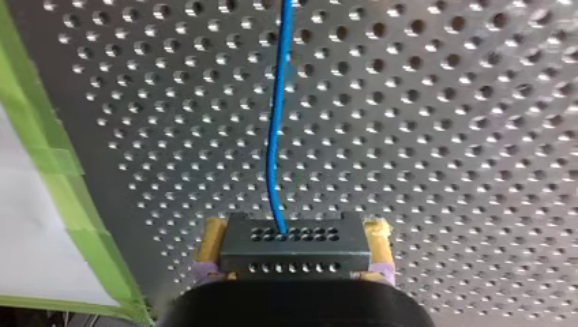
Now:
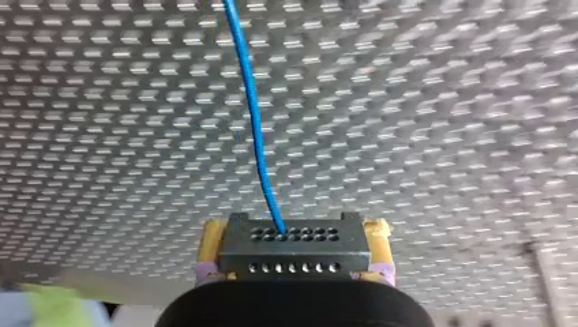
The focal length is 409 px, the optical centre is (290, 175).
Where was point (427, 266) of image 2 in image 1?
out of view
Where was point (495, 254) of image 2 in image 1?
out of view
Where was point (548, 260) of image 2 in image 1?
out of view
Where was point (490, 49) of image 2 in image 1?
out of view
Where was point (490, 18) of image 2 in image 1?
out of view
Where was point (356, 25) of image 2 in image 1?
out of view
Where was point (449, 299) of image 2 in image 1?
out of view
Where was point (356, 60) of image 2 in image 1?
out of view
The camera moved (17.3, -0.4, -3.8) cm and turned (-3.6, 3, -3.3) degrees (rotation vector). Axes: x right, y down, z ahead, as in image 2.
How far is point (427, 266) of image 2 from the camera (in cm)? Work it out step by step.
Same point in image 1: out of view, so can't triangulate
Depth by eye ≈ 34.6 cm
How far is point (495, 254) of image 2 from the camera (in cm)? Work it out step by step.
Same point in image 1: out of view, so can't triangulate
Depth by eye ≈ 32.2 cm
